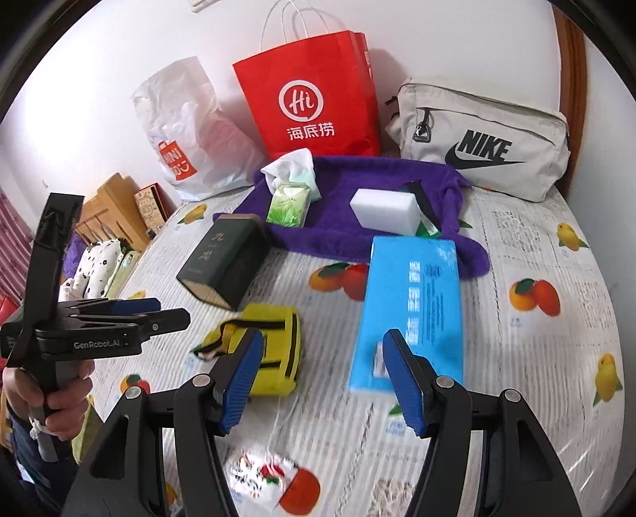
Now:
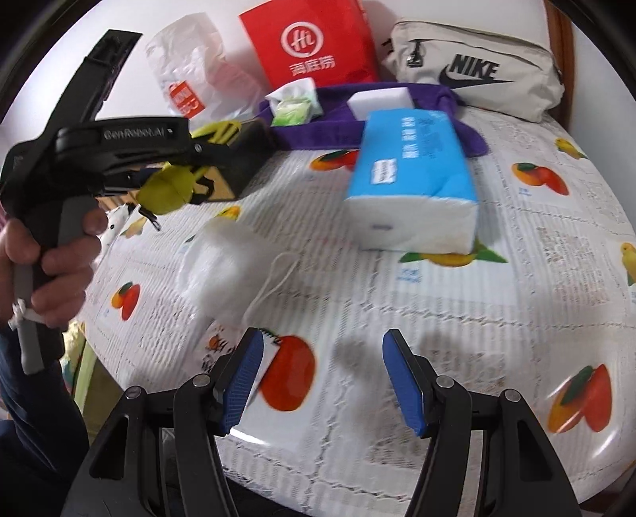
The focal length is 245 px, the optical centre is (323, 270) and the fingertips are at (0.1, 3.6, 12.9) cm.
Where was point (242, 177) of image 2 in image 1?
[239, 284]
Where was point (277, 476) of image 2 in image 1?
out of view
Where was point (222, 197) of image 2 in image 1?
[221, 304]
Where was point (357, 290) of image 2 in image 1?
[352, 439]
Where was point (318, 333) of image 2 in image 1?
[322, 469]
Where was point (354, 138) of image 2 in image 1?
[356, 253]
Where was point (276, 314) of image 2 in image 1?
[287, 446]
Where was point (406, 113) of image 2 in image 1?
[413, 251]
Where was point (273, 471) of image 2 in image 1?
out of view
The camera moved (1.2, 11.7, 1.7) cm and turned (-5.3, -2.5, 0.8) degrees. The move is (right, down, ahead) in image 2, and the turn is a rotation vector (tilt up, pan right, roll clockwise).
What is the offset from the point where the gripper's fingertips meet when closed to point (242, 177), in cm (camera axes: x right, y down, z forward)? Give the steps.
In image 1: (239, 284)
Lens distortion: too large to triangulate
Estimated depth ≈ 28.9 cm
Right of the camera ≈ -10.5 cm
Down from the camera ≈ -12.0 cm
Offset = (right, down, depth) − fingertips = (-10.5, -12.0, 28.9) − (0.1, 3.6, 12.9) = (-10.6, -15.6, 16.0) cm
Between the fingers? no
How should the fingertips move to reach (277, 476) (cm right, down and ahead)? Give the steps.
In image 1: out of view, so can't triangulate
Estimated depth ≈ 11.1 cm
Right of the camera ≈ -2.9 cm
Down from the camera ≈ 12.9 cm
Offset = (right, down, depth) − fingertips = (-2.9, 12.9, 11.1) − (0.1, 3.6, 12.9) = (-3.0, 9.3, -1.8) cm
Between the fingers? no
